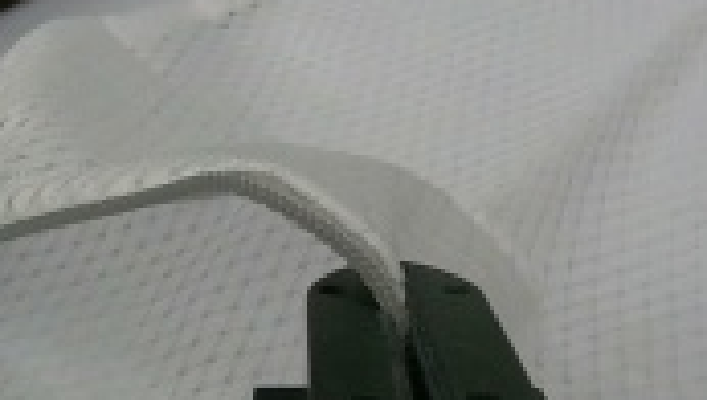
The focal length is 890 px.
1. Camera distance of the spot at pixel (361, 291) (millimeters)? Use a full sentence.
From where the picture was taken, the spot at pixel (361, 291) is about 109 millimeters away.
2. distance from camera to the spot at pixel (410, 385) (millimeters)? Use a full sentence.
From where the picture was taken, the spot at pixel (410, 385) is about 86 millimeters away.
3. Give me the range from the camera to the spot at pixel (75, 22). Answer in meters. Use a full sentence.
From the lens, the spot at pixel (75, 22) is about 0.279 meters away.
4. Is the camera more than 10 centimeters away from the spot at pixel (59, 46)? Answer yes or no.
yes
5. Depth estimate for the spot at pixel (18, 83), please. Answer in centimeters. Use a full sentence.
The distance from the camera to the spot at pixel (18, 83) is 25.2 centimeters.
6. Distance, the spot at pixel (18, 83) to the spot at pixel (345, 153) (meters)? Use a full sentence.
The straight-line distance between the spot at pixel (18, 83) and the spot at pixel (345, 153) is 0.095 meters.
